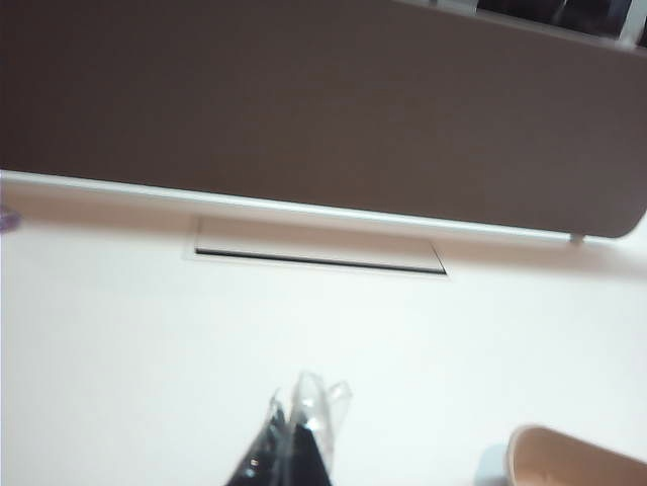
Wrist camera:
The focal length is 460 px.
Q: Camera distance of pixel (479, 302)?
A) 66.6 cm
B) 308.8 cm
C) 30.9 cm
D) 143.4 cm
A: A
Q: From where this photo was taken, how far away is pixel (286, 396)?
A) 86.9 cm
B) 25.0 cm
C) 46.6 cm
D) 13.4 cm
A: C
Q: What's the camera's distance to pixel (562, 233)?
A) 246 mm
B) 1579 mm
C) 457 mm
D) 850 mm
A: D
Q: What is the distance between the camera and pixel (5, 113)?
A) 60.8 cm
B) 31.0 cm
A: A
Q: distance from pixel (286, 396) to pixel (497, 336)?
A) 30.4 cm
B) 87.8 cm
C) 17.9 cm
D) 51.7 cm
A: A
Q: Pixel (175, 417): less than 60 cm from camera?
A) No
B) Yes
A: B
